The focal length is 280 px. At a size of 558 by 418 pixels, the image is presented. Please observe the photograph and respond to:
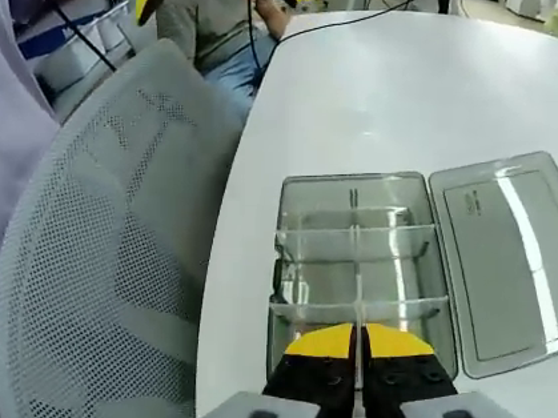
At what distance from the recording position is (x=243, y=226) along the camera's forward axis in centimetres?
27.3

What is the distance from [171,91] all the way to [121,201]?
0.451ft

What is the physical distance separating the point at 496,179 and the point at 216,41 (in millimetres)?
1005

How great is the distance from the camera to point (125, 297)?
211 millimetres

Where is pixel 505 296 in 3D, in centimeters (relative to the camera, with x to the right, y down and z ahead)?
(14.3, 6.1, 13.2)

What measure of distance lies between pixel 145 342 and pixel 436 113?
0.410 meters

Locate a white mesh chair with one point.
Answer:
(101, 276)

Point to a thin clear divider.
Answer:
(357, 316)

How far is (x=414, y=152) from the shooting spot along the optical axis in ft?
0.904

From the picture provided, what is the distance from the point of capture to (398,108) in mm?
322

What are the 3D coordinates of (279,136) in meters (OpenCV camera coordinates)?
(-0.002, -0.088, 0.336)

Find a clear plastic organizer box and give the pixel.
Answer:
[357, 262]

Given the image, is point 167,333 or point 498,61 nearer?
point 167,333

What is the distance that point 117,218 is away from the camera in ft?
0.759

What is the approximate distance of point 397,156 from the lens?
27.8 cm

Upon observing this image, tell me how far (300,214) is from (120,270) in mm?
176

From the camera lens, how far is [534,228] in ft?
0.455

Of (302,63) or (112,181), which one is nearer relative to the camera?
(112,181)

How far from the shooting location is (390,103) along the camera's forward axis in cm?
33.1
